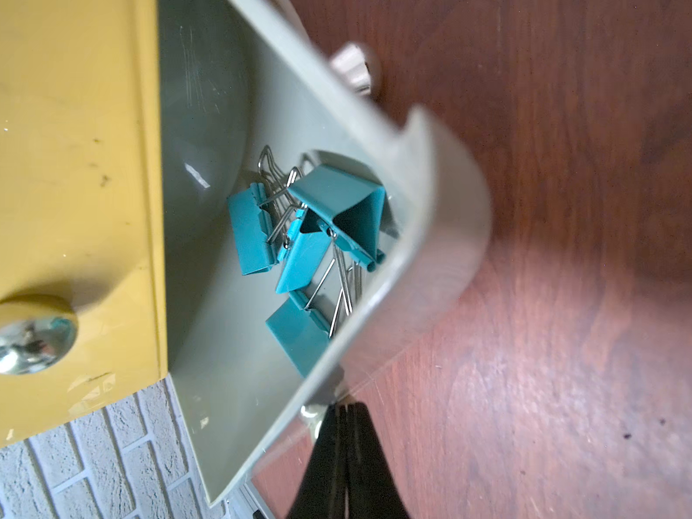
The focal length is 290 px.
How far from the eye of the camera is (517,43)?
0.095 m

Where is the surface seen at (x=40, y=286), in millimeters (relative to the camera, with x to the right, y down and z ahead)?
(-94, 8, 92)

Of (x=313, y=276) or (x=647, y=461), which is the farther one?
(x=313, y=276)

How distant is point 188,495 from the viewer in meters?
0.608

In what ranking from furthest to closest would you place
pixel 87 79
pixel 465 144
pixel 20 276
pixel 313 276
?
1. pixel 313 276
2. pixel 465 144
3. pixel 20 276
4. pixel 87 79

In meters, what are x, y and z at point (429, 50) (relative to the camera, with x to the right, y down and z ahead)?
(0.034, -0.079, 0.117)

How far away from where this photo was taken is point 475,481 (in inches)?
5.77

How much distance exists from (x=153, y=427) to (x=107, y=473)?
85 millimetres

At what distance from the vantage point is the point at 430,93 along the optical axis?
120 mm

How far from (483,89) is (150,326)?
0.168 metres

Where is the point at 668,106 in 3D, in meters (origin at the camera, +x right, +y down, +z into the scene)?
(0.084, -0.037, 0.074)

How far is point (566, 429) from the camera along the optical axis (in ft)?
0.359

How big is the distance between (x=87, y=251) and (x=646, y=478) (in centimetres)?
19.1

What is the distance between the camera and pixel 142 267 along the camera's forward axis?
10.8cm

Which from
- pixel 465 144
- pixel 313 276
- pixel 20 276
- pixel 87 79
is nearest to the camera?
pixel 87 79

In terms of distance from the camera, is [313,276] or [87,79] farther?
[313,276]

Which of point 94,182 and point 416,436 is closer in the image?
point 94,182

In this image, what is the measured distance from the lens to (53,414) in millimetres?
146

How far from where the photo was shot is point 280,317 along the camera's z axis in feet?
0.552

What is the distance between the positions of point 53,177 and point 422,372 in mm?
159

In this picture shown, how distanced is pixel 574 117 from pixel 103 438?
716 millimetres

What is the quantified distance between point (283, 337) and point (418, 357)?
7.4 centimetres

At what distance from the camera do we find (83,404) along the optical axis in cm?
15.4
